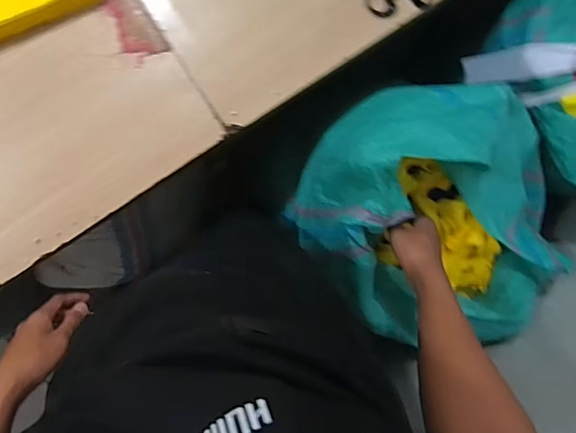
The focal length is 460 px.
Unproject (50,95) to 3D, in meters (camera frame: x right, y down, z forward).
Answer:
(-0.325, -0.165, 0.572)

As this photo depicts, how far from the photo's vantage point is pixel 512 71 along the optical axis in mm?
837

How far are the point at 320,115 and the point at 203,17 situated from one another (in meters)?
0.506

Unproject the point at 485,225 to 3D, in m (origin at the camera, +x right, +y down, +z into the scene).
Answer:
(0.322, 0.010, 0.819)

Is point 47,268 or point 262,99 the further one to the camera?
point 47,268

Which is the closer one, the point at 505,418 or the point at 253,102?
the point at 505,418

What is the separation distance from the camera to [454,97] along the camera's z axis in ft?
2.508

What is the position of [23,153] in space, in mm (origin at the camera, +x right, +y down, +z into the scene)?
(-361, -86, 572)

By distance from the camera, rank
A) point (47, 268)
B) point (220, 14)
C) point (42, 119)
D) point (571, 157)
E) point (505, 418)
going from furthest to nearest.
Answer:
point (47, 268) → point (571, 157) → point (220, 14) → point (42, 119) → point (505, 418)

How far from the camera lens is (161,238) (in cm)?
104.5

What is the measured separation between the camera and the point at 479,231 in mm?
807

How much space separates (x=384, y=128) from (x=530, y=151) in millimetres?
354

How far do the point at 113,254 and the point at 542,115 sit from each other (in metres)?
0.965

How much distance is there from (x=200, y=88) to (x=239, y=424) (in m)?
0.469

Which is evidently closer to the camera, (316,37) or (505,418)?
(505,418)

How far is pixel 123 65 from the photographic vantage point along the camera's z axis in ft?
1.941

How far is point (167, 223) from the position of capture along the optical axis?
40.87 inches

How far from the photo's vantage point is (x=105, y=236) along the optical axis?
1.109 m

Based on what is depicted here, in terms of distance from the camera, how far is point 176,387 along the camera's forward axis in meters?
0.341

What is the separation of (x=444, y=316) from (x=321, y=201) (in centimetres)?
29.9

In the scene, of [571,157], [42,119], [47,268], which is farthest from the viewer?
[47,268]

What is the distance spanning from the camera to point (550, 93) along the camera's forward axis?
817 millimetres

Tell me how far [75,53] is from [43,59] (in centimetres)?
4.1
